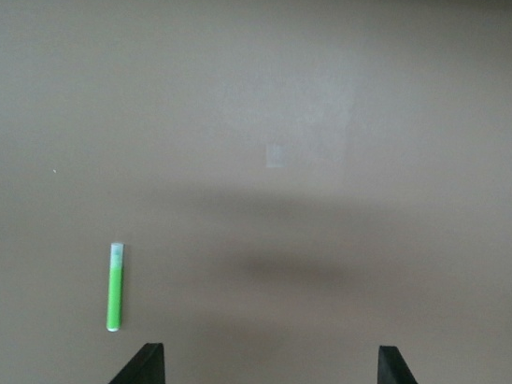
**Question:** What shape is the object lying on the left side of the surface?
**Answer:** It is long, thin and straight, like a stick.

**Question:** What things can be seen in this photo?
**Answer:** A green stick-like object lies on a plain greyish-brown surface, with two dark gripper tips at the bottom edge.

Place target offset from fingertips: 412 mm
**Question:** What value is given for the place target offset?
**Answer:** 412 mm

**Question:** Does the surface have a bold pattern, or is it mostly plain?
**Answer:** It is mostly plain, with soft, blurry shadows across it.

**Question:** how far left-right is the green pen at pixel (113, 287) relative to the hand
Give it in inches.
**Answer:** Left 9.9 inches

